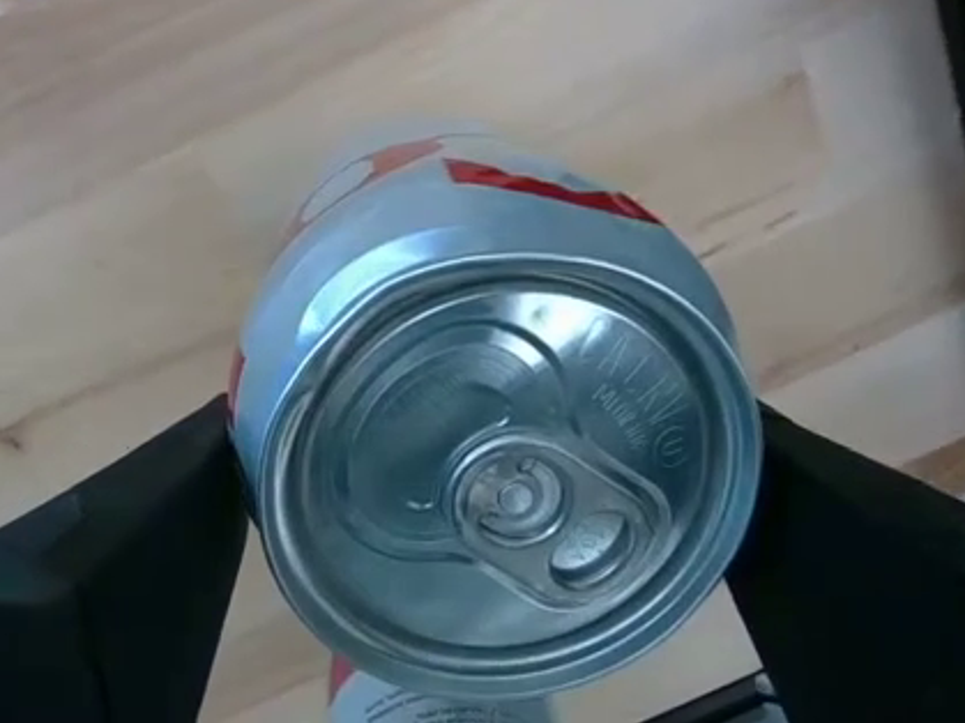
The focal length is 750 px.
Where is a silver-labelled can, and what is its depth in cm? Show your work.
Location: (498, 436)
Endpoints: (248, 318), (736, 547)
Size in pixels = √((736 − 248)² + (547 − 318)²) = 539 px
Actual size ≈ 6.3 cm
Distance = focal length × actual size / size in pixels = 750 × 6.3 / 539 = 8.8 cm
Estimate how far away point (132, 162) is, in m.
0.18
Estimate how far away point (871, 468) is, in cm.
7.9
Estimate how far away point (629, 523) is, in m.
0.09
